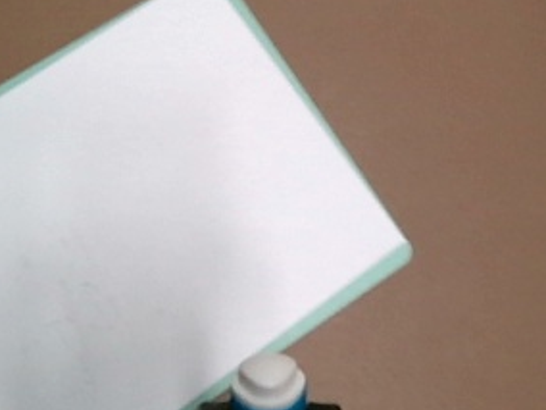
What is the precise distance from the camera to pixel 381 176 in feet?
1.496

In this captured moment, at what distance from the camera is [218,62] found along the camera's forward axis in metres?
0.459

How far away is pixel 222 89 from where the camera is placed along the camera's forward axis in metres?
0.456

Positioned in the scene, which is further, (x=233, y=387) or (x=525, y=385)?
(x=525, y=385)

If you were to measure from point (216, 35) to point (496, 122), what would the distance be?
185 millimetres

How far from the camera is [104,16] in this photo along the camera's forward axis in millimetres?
460

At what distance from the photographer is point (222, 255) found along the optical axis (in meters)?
0.443

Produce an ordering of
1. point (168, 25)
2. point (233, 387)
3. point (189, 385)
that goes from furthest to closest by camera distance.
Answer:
point (168, 25), point (189, 385), point (233, 387)

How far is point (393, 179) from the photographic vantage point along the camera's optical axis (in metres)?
0.456

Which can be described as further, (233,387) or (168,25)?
(168,25)

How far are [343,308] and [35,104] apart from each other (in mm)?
219

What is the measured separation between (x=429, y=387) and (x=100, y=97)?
26.2 cm

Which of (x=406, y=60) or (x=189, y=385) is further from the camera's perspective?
(x=406, y=60)

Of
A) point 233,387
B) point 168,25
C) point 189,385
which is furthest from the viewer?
point 168,25

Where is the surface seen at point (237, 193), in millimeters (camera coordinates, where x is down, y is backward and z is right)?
(-7, -448, -21)

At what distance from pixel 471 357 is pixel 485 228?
0.079 meters

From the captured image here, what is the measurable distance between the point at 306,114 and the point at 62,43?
154mm

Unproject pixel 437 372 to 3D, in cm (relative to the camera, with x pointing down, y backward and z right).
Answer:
(10.0, -44.2, 9.8)

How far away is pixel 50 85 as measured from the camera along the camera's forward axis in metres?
0.451

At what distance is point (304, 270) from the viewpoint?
0.444 metres

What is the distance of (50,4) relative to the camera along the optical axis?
459 millimetres

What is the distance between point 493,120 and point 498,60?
0.040 meters

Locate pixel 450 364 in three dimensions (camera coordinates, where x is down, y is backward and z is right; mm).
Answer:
(96, -443, 107)
